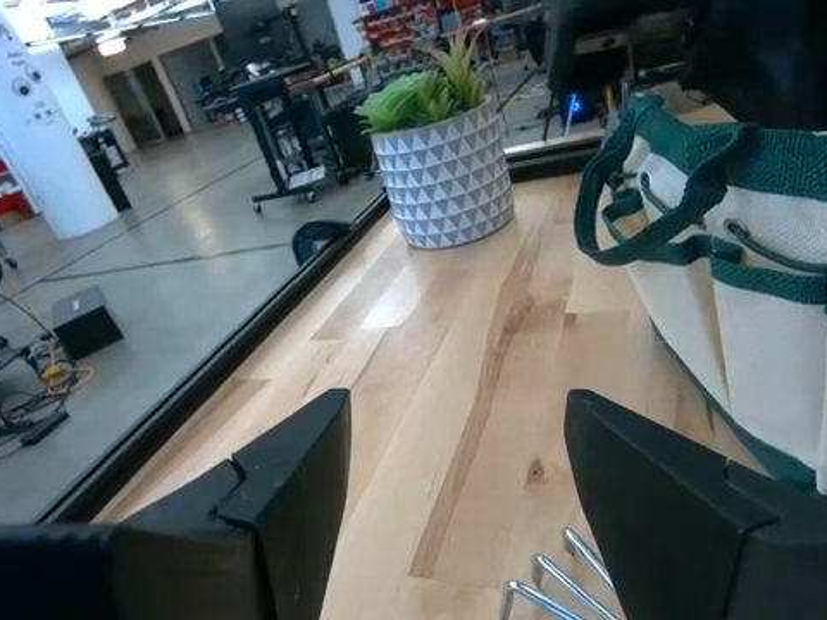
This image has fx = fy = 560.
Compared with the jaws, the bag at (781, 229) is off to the right.
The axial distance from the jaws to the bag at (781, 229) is 8.1 centimetres.
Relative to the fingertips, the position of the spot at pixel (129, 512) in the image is lower.
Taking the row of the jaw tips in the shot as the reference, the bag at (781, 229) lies above it.
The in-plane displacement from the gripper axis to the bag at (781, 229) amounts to 10.9 centimetres to the right and 2.0 centimetres up.
